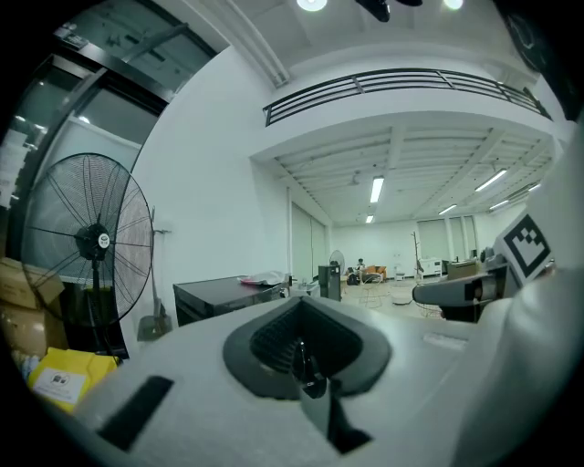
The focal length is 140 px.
Question: Which is more close to camera, the machine at pixel (224, 297) or the spot at (405, 295)? Return JSON.
Answer: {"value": "machine at pixel (224, 297)"}

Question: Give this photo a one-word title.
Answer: Workshop

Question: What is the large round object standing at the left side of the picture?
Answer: It is a black fan on a stand.

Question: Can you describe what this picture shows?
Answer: A fisheye view of a large white workshop-like room, with a pale surface and a dark gripper part in front, a standing fan on the left, and a railed upper level above.

